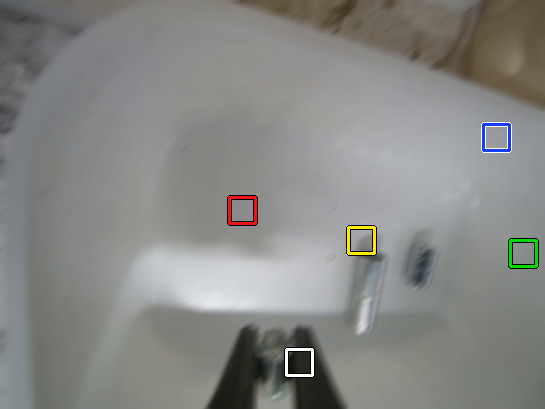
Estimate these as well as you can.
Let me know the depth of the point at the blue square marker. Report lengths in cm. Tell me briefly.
About 9.9 centimeters from the camera.

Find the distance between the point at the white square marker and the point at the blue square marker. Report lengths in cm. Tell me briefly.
About 11.8 centimeters apart.

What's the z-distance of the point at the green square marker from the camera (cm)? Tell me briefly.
Roughly 14.1 centimeters.

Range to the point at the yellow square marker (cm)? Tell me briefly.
15.1 centimeters.

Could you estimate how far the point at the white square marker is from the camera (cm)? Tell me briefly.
That's 7.2 centimeters.

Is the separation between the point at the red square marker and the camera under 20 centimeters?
Yes

